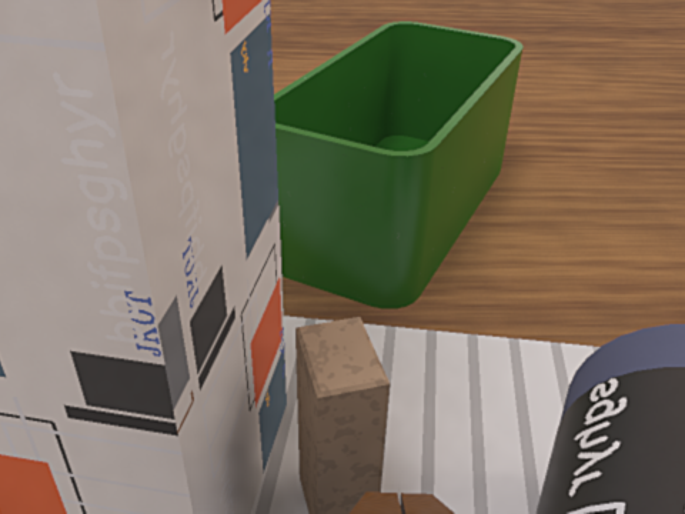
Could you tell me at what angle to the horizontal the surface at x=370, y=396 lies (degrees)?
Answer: 90
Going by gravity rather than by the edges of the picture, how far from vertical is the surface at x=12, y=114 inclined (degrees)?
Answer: 0
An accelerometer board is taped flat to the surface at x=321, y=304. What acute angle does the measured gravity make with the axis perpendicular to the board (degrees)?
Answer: 0
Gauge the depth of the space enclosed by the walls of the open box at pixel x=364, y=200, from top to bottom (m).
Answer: 0.06
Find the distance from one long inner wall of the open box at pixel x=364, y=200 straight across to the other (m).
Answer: 0.06
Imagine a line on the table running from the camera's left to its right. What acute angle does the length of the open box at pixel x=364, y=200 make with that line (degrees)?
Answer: 63
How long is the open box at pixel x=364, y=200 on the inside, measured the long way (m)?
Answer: 0.13
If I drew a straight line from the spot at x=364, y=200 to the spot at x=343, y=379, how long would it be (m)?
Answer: 0.09
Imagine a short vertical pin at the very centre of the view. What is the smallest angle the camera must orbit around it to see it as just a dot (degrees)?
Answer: 54
